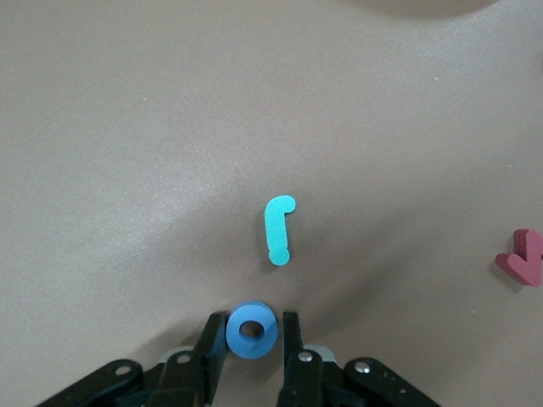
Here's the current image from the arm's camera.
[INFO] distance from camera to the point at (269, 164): 0.16 m
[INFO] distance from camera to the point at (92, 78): 0.16 m
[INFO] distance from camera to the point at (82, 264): 0.15 m
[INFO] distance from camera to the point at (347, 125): 0.17 m
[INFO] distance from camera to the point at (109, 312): 0.15 m
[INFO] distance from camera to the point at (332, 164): 0.17 m
